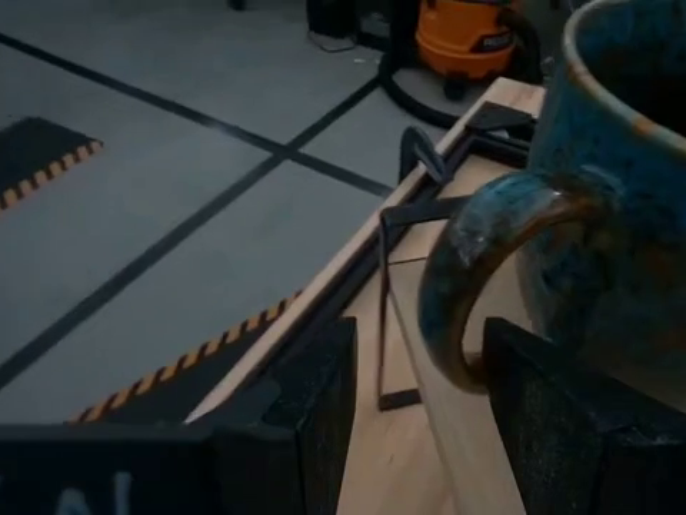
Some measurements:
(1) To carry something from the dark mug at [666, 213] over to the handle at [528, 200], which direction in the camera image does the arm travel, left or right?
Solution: left
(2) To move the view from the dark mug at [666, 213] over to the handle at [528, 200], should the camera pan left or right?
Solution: left
